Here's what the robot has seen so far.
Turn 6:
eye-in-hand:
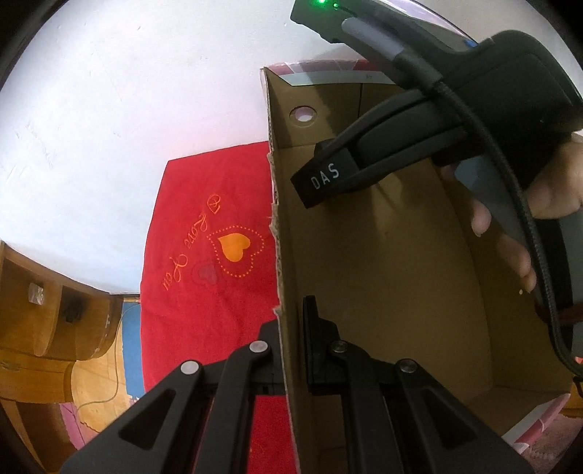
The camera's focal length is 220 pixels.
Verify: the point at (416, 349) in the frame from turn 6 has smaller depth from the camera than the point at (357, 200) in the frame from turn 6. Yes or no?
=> yes
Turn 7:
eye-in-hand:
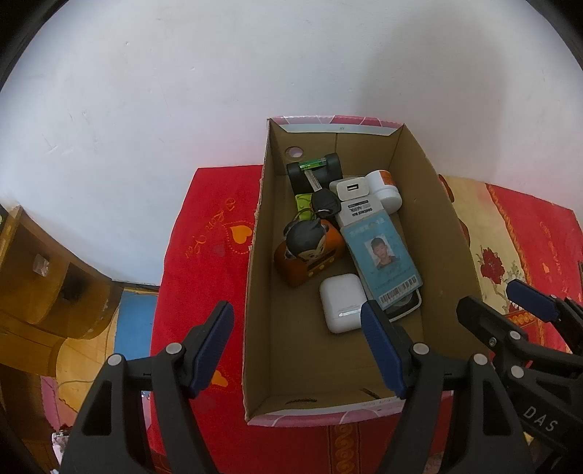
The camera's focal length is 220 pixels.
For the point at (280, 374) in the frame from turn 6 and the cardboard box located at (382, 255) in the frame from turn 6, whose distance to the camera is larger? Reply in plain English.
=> the cardboard box located at (382, 255) in the frame from turn 6
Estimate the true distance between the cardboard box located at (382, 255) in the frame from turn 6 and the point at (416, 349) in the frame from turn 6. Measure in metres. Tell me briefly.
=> Roughly 0.085 m in a straight line.
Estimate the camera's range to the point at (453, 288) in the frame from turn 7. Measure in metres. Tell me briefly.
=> Roughly 0.151 m from the viewpoint.
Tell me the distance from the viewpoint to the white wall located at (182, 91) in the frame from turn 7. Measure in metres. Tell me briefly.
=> Close to 0.222 m.
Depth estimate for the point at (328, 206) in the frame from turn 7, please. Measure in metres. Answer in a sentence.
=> It's about 0.217 m away.
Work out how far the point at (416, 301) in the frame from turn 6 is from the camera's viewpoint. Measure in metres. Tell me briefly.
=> Maybe 0.163 m.
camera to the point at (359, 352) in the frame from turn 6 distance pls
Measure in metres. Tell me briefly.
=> About 0.081 m from the camera.
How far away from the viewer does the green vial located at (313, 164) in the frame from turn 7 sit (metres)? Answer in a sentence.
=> It's roughly 0.242 m from the lens.
